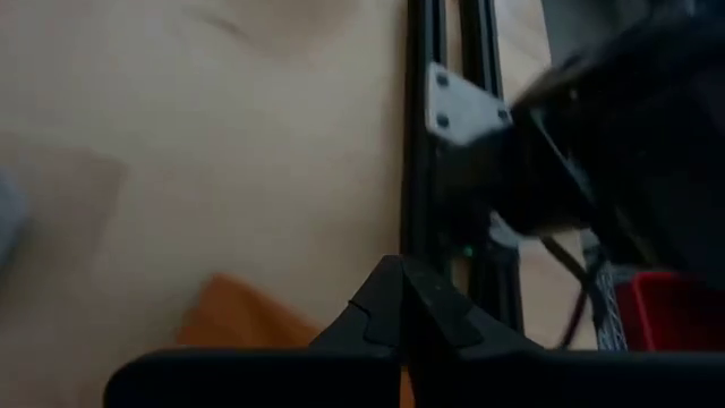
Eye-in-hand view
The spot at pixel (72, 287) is 0.000 m above the tabletop.
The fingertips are 0.071 m off the tabletop.
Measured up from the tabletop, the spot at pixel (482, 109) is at 0.022 m.
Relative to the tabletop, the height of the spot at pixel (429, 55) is 0.016 m.
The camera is 0.159 m above the tabletop.
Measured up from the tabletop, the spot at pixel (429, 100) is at 0.019 m.
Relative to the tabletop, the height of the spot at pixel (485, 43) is 0.019 m.
